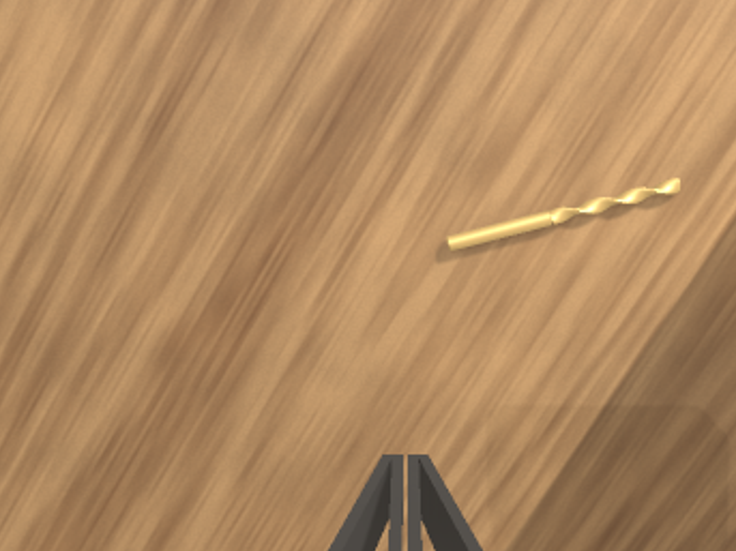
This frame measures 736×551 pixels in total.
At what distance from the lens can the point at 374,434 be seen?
0.219 m

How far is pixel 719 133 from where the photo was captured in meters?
0.195

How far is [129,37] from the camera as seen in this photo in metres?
0.203

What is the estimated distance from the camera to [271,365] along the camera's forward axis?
218mm

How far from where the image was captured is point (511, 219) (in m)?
0.202

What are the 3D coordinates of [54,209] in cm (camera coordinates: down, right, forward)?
(-2.0, -9.2, 21.4)

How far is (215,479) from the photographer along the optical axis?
0.742 feet

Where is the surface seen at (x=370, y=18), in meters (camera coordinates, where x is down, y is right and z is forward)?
(-0.073, 0.001, 0.197)

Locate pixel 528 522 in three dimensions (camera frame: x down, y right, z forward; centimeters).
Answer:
(7.8, 5.1, 22.1)

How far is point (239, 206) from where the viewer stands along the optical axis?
0.688 ft

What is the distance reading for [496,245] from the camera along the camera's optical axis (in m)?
0.206

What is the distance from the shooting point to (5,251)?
21.8 cm
